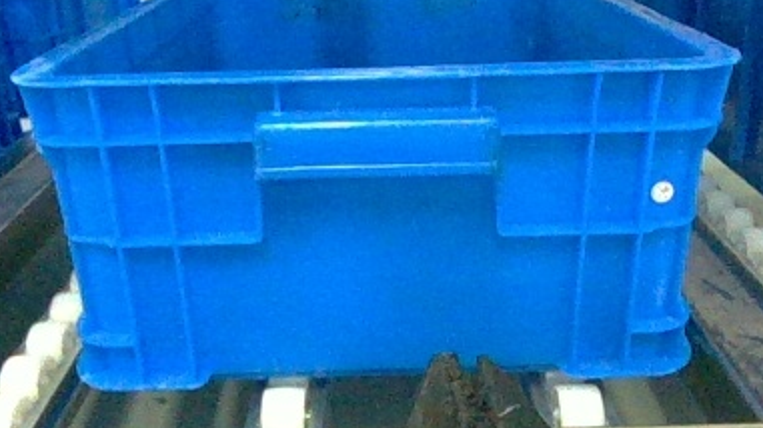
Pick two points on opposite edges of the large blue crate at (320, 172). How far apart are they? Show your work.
True size ≈ 28.7 cm
Opposite edges: (57, 179), (700, 162)
Size in pixels = sqrt((700 - 57)^2 + (179 - 162)^2) = 643 px
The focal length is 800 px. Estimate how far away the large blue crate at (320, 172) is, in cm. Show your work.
Distance = focal length * true size / size in pixels = 800 * 28.7 / 643 = 35.7 cm
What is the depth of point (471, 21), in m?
0.74
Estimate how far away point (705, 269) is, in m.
0.47
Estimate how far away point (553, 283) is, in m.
0.38
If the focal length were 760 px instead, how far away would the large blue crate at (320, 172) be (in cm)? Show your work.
Distance = focal length * true size / size in pixels = 760 * 28.7 / 643 = 33.9 cm
